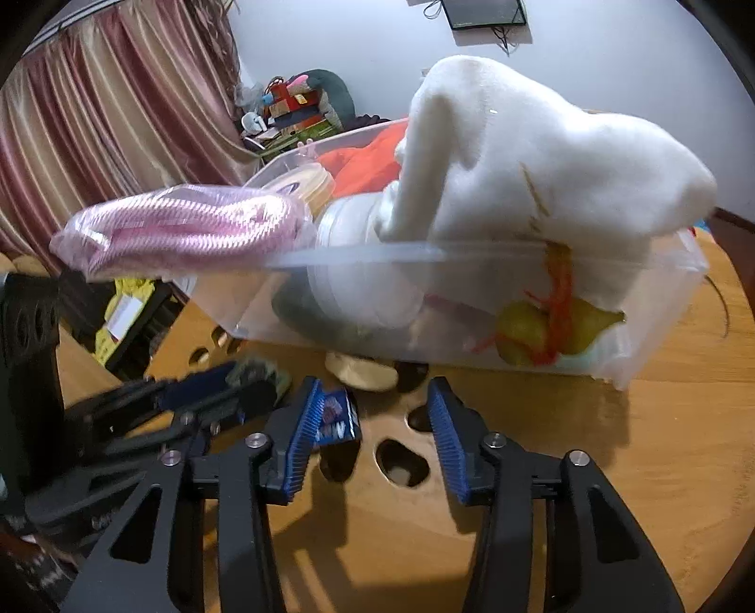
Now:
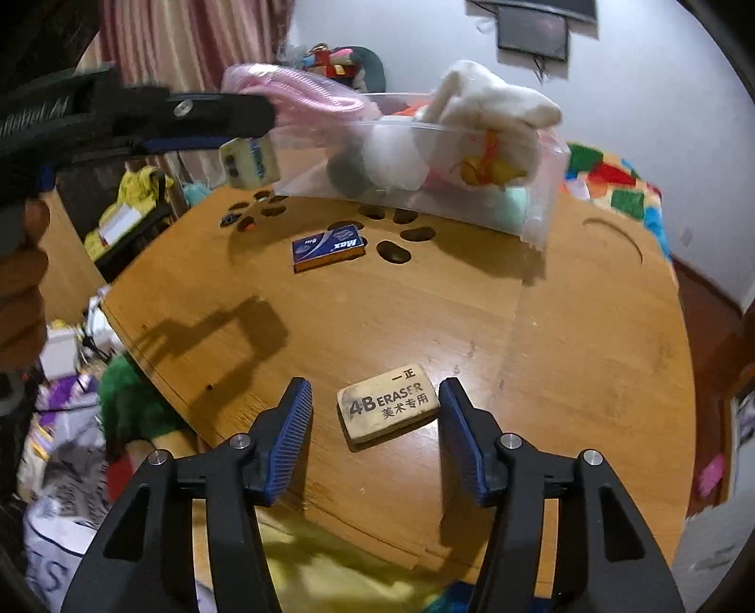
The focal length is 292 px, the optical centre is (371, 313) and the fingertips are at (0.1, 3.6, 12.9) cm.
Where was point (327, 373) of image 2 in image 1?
out of view
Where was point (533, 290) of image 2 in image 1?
[615, 474]
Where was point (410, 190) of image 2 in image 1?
[403, 325]
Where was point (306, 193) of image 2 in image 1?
[264, 336]
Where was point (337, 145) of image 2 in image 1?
[276, 273]
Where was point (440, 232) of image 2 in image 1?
[467, 396]
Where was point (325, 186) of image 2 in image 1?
[282, 330]
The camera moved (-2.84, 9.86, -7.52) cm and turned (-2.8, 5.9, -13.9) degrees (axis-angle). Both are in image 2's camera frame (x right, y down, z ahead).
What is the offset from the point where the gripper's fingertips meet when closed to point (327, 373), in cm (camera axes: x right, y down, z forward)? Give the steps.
Same point in image 1: out of view, so can't triangulate
Estimated depth ≈ 13.9 cm
Right of the camera = (x - centre x) · depth / focal length = (327 - 371) · 13.9 / 292 = -2.1 cm
Down from the camera = (y - centre y) · depth / focal length = (373 - 313) · 13.9 / 292 = 2.9 cm
Offset = (right, down, depth) - fingertips = (-2.1, 2.9, 13.9) - (0.1, 3.6, 12.9) = (-2.2, -0.7, 1.0) cm
Between the fingers? maybe
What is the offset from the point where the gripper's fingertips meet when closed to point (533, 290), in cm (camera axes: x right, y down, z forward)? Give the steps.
Same point in image 1: (615, 474)
Lens distortion: too large to triangulate
Estimated depth ≈ 16.1 cm
Right of the camera ≈ 10.1 cm
Down from the camera ≈ -1.4 cm
Offset = (right, down, depth) - fingertips = (10.1, -1.4, 16.1) - (0.1, 3.6, 12.9) = (10.0, -5.0, 3.2) cm
Between the fingers? no
